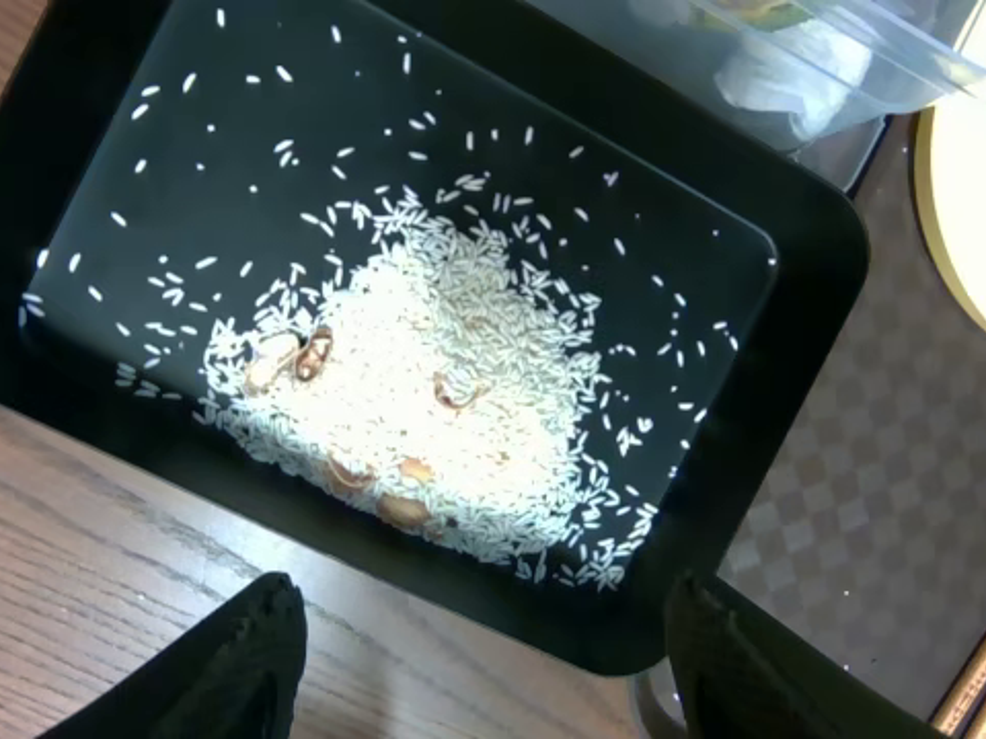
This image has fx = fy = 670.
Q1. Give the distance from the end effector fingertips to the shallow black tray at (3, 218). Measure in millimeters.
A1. ~214 mm

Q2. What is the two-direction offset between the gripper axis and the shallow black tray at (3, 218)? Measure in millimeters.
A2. 156 mm left; 22 mm up

